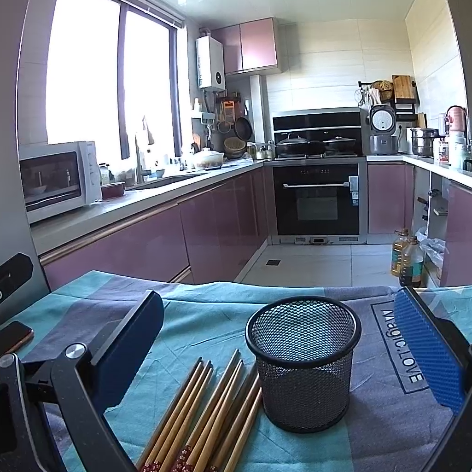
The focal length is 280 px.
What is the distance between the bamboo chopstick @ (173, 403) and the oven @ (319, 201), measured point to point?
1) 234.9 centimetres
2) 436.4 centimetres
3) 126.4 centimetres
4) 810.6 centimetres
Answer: 1)
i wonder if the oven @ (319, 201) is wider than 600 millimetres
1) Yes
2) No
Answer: 1)
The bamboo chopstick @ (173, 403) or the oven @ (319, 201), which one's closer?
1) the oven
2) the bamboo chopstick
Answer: 2)
